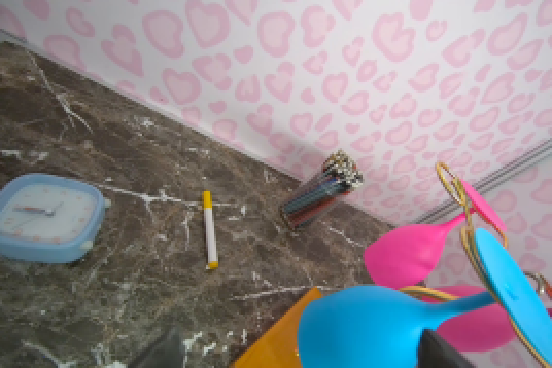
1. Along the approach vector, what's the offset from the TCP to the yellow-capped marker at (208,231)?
299 mm in the pointing direction.
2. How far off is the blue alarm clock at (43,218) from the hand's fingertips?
That's about 338 mm.
